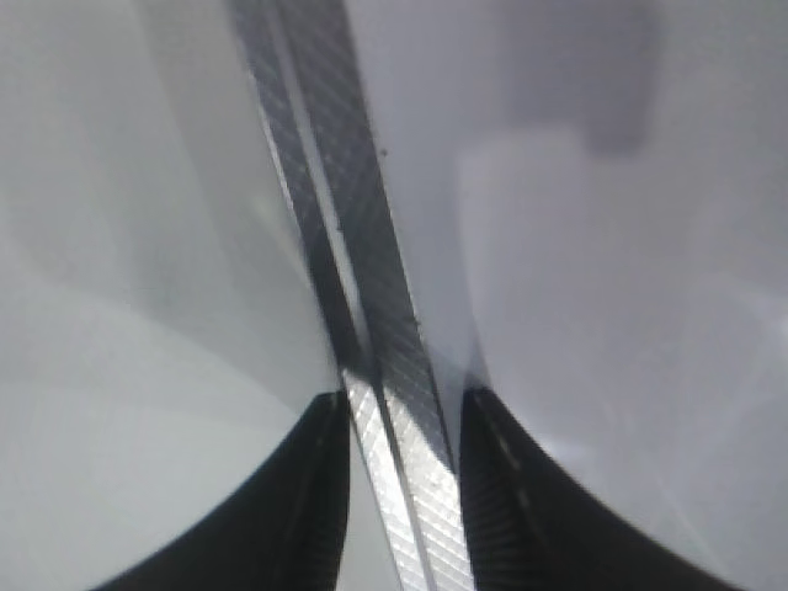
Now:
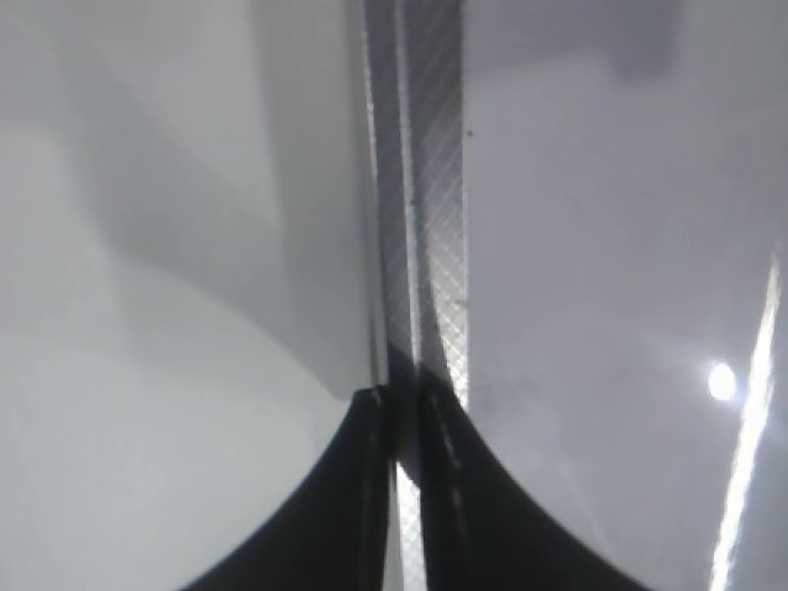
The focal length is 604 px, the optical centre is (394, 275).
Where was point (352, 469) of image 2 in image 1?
on the gripper
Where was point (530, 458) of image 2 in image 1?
hidden
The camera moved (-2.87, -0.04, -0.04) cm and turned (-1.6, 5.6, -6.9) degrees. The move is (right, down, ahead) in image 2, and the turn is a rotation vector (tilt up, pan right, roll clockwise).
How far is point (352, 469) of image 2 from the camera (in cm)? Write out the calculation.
Same point in image 1: it moves with the camera, so can't triangulate
Depth by eye ~ 8.7 cm
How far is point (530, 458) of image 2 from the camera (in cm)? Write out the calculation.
Same point in image 1: hidden, so can't triangulate
Depth by eye ~ 17.6 cm
